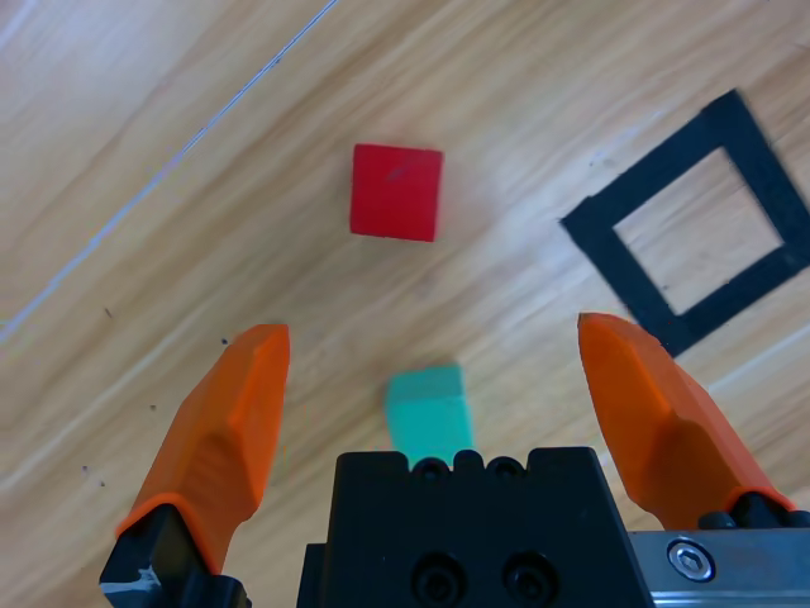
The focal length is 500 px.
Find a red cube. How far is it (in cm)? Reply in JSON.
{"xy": [396, 191], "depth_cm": 22.2}
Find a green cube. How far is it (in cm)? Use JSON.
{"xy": [428, 411], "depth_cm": 25.1}
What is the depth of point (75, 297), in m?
0.289
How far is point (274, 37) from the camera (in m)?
0.244
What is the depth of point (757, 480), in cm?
8.1
